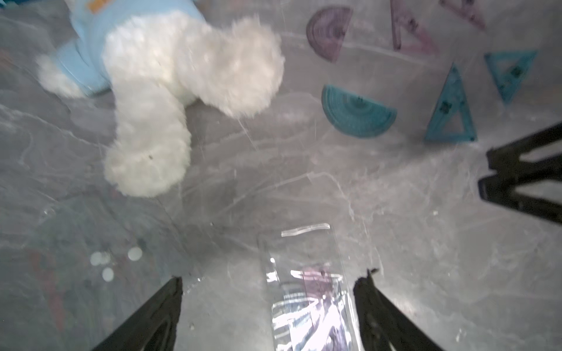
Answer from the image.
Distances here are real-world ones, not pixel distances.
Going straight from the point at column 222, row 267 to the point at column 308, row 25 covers 0.336 meters.
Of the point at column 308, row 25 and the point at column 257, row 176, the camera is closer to the point at column 257, row 176.
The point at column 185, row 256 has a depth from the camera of 0.213 meters.
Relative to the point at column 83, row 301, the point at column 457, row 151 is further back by 0.045 meters.
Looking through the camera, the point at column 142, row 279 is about 0.207 meters away.
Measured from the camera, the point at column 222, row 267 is 0.211 meters away.
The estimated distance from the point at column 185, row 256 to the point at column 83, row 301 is 0.108 meters.
